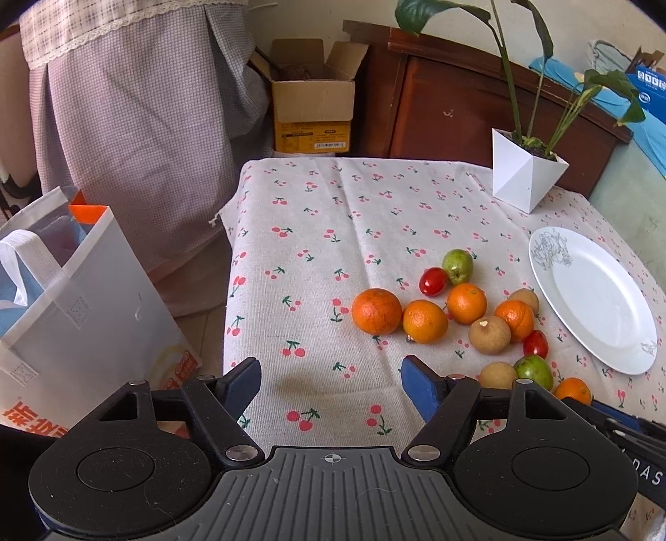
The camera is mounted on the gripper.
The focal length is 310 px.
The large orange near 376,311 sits 0.185 meters from the camera.
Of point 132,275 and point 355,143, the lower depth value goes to point 132,275.
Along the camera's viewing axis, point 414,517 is 0.042 meters out.
